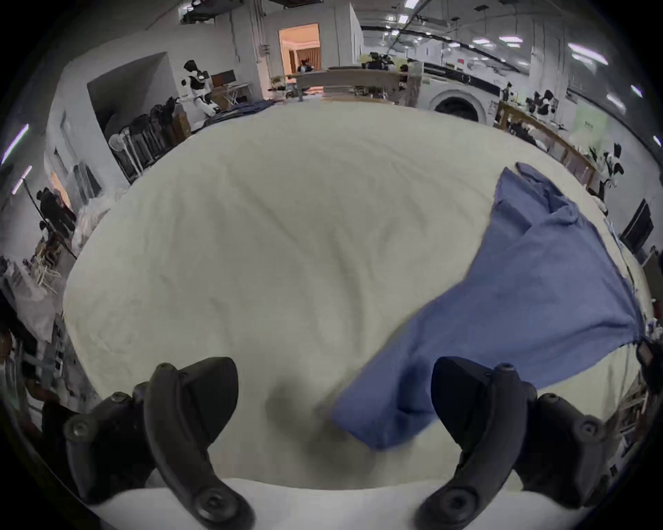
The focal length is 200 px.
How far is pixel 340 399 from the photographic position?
100 millimetres

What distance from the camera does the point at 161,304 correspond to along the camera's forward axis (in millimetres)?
142

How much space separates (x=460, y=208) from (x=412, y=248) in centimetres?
10.5

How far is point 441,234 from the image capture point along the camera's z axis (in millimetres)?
175

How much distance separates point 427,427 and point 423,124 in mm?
647

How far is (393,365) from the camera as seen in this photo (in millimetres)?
94

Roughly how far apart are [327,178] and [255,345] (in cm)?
21.0

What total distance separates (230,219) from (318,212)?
102 millimetres

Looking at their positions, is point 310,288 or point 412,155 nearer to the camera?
point 310,288

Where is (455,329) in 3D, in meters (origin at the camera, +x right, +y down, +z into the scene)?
(0.086, 0.045, 0.115)

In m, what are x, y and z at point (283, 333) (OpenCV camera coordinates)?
(-0.034, 0.047, 0.129)

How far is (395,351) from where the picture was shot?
10.1 centimetres

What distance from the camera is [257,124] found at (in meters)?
0.461

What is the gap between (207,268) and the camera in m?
0.164

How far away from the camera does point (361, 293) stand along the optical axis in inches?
5.65

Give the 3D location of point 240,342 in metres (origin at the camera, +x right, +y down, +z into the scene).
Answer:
(-0.065, 0.055, 0.125)

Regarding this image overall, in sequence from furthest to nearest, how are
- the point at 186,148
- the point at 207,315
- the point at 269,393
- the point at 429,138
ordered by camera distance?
1. the point at 186,148
2. the point at 429,138
3. the point at 207,315
4. the point at 269,393

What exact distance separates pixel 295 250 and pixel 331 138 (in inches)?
11.37

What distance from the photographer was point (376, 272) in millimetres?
154

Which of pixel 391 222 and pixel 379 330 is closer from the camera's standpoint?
pixel 379 330

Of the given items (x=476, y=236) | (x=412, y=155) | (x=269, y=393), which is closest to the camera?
(x=269, y=393)

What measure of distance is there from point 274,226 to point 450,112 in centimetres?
149.3

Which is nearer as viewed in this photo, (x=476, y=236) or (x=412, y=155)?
(x=476, y=236)
